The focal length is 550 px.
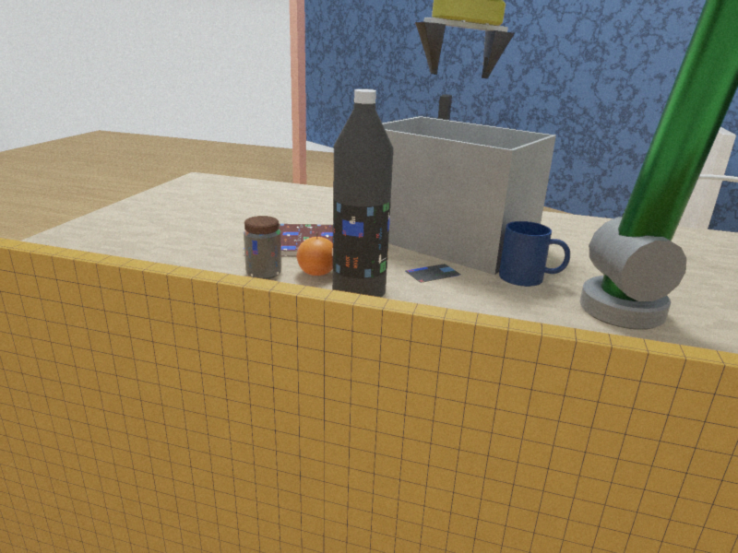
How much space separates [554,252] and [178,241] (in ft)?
2.424

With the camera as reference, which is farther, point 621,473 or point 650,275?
point 650,275

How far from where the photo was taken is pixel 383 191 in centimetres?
80.3

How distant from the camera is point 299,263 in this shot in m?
0.928

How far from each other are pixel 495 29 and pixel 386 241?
0.329m

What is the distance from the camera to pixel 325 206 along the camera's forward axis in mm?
1309

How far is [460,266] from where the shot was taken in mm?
1006

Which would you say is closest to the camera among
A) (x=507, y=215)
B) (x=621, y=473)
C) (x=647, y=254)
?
(x=621, y=473)

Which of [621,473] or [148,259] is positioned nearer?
[621,473]

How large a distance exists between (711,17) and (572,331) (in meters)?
0.538

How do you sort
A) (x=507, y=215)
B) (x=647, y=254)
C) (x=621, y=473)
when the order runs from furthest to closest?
1. (x=507, y=215)
2. (x=647, y=254)
3. (x=621, y=473)

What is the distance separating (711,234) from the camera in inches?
48.18

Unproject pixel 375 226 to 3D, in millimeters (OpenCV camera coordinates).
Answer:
(10, -75, 818)

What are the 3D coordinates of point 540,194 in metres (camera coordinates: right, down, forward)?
(0.327, -0.156, 1.055)

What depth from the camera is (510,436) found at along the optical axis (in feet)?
1.432

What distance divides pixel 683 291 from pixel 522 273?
0.279 metres

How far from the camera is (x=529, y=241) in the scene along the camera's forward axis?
905mm

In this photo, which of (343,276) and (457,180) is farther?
(457,180)

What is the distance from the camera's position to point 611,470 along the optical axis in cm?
42.4

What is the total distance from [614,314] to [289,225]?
25.32 inches

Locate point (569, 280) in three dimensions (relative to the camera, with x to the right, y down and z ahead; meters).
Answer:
(0.352, 0.007, 0.967)

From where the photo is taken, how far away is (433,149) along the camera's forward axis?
974 millimetres

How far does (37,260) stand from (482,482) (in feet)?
1.444
